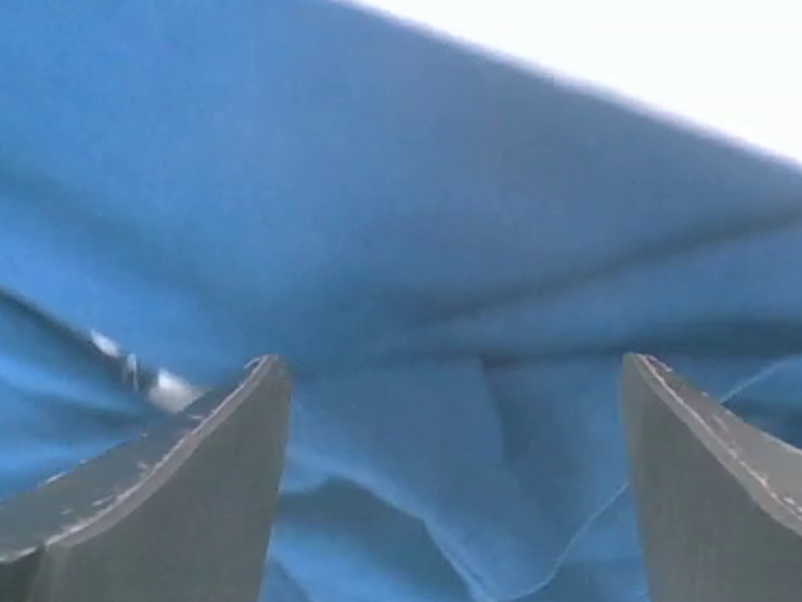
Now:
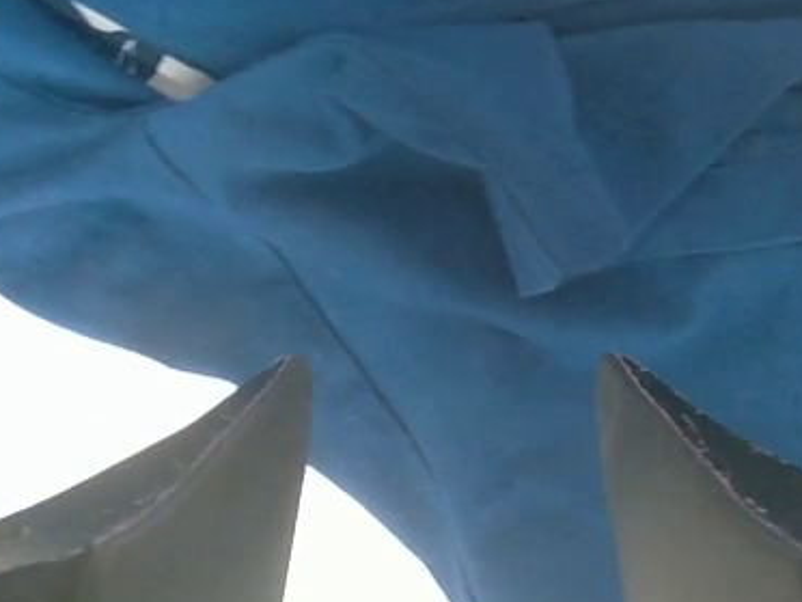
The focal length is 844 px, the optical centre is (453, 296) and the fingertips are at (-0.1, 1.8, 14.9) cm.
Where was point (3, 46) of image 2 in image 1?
[23, 371]
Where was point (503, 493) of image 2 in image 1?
out of view
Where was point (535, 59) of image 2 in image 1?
[470, 391]
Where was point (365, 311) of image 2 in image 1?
[343, 599]
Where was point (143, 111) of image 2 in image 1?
[140, 427]
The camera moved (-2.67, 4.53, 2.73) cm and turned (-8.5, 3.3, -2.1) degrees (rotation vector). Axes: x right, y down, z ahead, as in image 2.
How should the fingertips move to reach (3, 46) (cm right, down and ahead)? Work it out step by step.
Match in image 1: (23, 371)
Lens distortion: small
With the camera's turn undone = (23, 371) rotated by (8.5, -3.3, 2.1) degrees = (-40, 229)
Parallax in y = 229 − 46 = 183 px
Pixels from centre = 229 − 296 = -67 px
Depth = (focal length × move down − pixels from centre × move ahead) ÷ parallax = (844 × 4.53 − (-67) × 2.73) ÷ 183 = (3823.32 − (-182.91)) ÷ 183 = 4006.23 ÷ 183 = 21.9 cm
Right of the camera ≈ -11.8 cm
Down from the camera ≈ -6.6 cm
From the fingertips = (right, down, depth) − fingertips = (-11.8, -6.6, 21.9) − (-0.1, 1.8, 14.9) = (-11.7, -8.4, 7.0) cm
Would closing now pinch that exact spot? no
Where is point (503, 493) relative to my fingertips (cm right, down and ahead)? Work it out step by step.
Match in image 1: out of view, so can't triangulate
Estimated depth ≈ 23.3 cm
Right of the camera = (x − centre x) × depth ÷ focal length = (503 − 453) × 23.3 ÷ 844 = 1.4 cm
Down from the camera = (y − centre y) × depth ÷ focal length = (493 − 296) × 23.3 ÷ 844 = 5.4 cm
From the fingertips = (right, down, depth) − fingertips = (1.4, 5.4, 23.3) − (-0.1, 1.8, 14.9) = (1.5, 3.6, 8.4) cm
Would closing now pinch that exact spot? no
